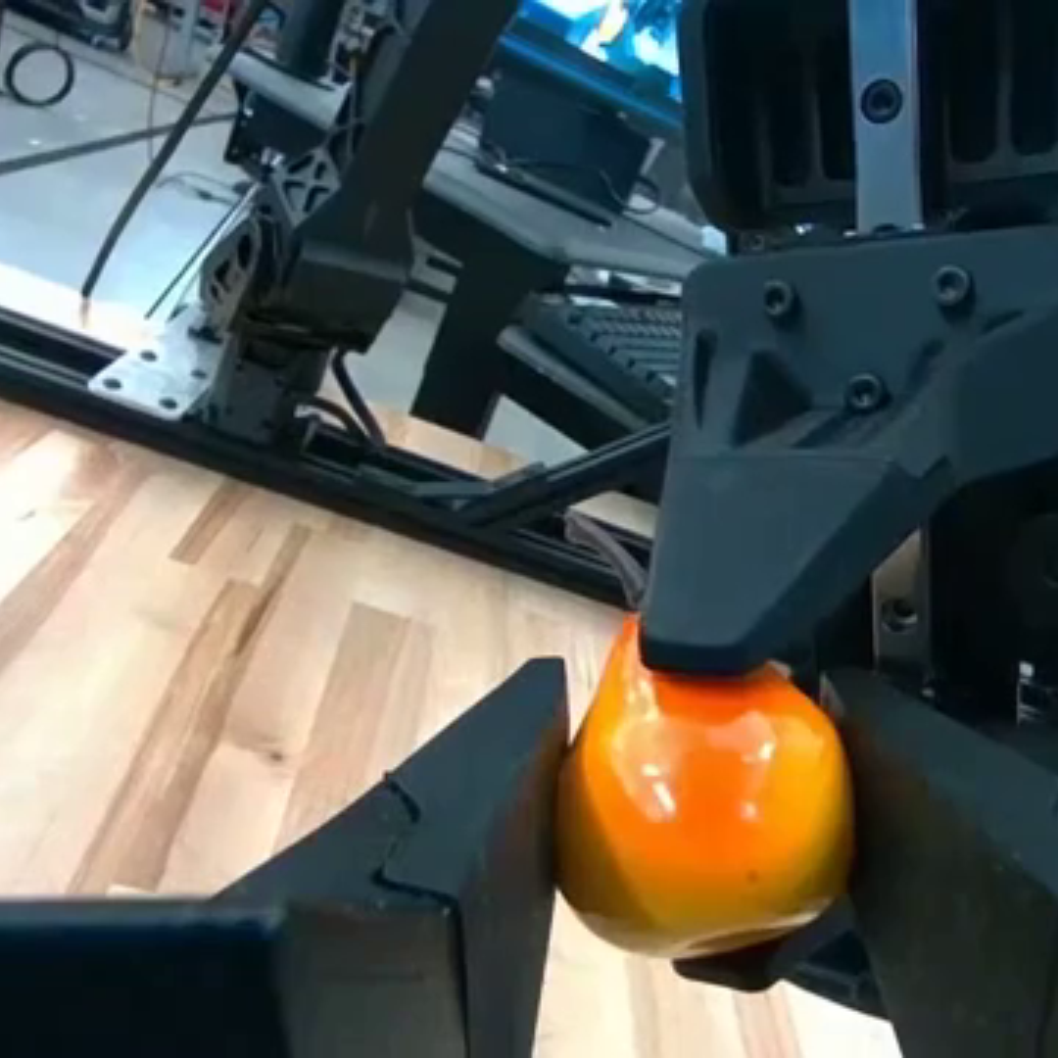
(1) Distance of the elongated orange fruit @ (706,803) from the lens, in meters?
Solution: about 0.083 m
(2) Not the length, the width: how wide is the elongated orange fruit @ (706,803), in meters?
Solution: about 0.028 m
